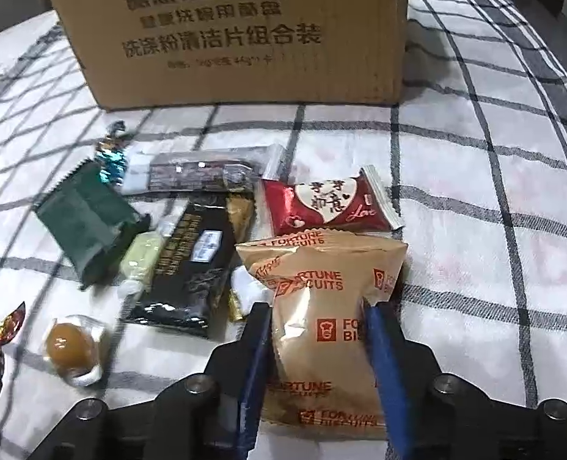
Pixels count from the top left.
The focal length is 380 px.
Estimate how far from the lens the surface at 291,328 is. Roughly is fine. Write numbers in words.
Eleven centimetres

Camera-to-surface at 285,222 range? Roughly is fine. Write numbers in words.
Seventeen centimetres

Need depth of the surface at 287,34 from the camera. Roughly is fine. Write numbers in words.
Twenty centimetres

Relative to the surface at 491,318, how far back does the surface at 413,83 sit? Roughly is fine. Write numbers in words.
Ten centimetres

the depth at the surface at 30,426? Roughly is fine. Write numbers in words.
Fourteen centimetres

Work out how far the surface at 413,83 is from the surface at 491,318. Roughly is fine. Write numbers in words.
Eighteen centimetres

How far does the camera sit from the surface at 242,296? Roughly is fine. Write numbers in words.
Sixteen centimetres

